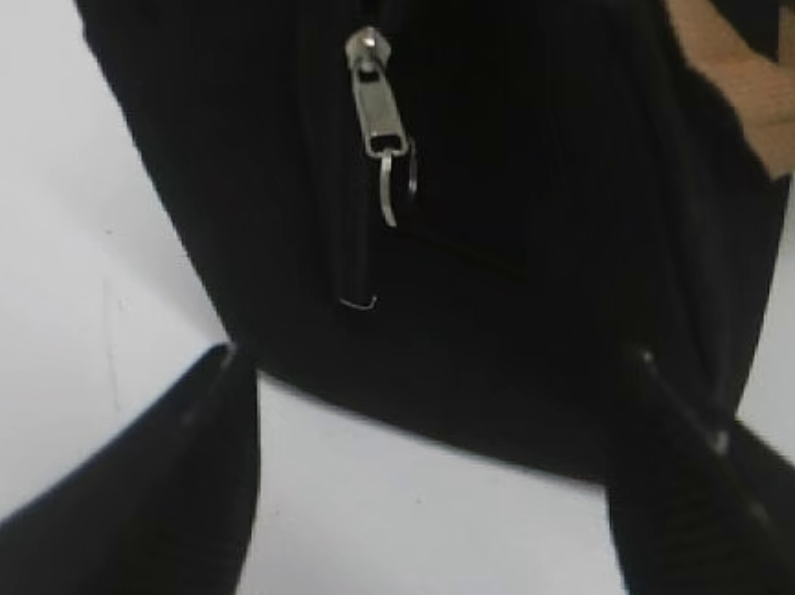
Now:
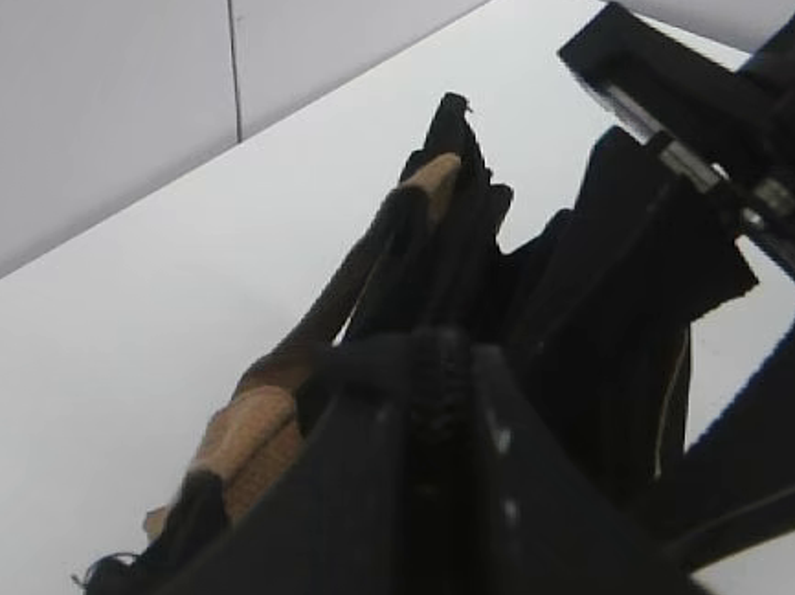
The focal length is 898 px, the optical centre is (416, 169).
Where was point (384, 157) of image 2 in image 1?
out of view
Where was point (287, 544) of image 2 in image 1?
on the gripper
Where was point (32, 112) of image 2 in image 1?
out of view
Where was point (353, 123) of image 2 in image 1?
out of view
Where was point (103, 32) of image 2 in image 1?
out of view
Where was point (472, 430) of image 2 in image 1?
on the gripper
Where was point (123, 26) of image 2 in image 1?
out of view
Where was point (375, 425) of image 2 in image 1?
on the gripper
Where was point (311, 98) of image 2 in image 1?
out of view
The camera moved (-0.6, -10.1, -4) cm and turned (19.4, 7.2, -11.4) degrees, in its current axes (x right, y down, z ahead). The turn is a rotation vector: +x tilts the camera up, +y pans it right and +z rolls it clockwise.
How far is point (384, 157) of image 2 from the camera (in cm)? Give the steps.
In image 1: out of view, so can't triangulate
Estimated depth ≈ 63.9 cm
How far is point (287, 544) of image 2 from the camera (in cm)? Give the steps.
In image 1: it moves with the camera, so can't triangulate
Estimated depth ≈ 7.3 cm
